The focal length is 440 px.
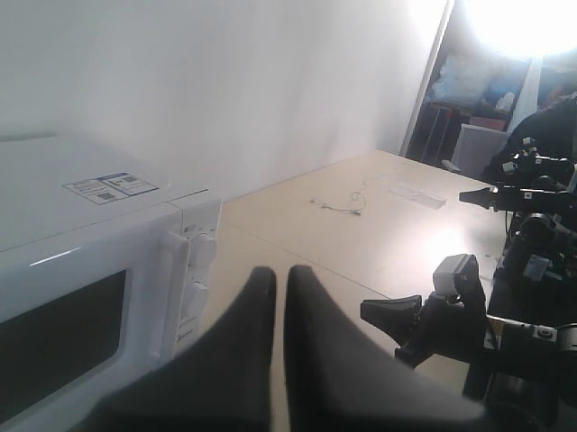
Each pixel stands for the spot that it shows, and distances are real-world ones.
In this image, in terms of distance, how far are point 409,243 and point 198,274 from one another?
0.767 m

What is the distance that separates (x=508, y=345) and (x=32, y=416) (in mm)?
491

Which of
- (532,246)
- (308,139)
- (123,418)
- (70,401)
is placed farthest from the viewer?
(308,139)

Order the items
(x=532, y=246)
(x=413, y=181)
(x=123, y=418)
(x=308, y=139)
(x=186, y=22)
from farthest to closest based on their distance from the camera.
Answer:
(x=413, y=181) > (x=308, y=139) > (x=532, y=246) > (x=186, y=22) > (x=123, y=418)

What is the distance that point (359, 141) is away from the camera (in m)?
1.830

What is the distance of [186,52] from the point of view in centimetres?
81.1

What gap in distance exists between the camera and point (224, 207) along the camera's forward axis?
1.177 metres

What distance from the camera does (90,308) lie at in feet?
1.402

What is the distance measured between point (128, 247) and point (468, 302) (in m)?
0.368

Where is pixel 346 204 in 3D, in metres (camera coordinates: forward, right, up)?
(1.385, 0.187, -0.027)

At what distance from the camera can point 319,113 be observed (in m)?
1.405

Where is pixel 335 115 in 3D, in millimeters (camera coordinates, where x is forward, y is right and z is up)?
(1522, 168, 277)

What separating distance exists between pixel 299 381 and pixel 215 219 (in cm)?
48.2

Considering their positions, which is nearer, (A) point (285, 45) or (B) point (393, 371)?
(B) point (393, 371)

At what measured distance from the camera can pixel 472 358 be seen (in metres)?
0.508

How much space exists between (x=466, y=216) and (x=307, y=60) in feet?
2.507

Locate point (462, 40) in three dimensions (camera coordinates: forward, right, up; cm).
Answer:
(250.0, 97.8, 86.8)

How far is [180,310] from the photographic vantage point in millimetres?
524

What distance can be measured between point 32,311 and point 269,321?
35.9cm

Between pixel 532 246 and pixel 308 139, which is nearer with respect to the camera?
pixel 532 246

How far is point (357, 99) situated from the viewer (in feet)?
5.358

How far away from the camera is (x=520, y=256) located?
1.051 meters

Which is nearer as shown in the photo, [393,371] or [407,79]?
[393,371]
